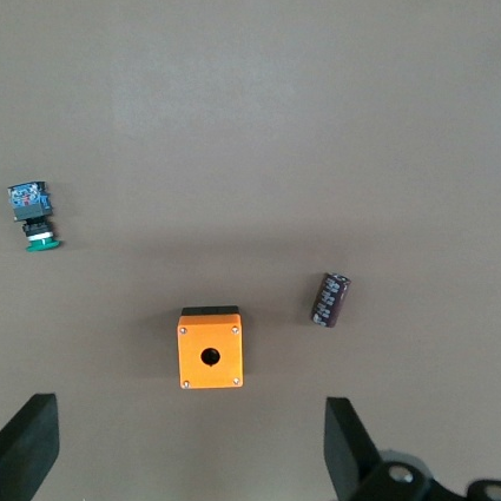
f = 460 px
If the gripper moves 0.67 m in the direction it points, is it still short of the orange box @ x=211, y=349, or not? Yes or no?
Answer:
No
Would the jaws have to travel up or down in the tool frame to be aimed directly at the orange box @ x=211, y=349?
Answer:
Down
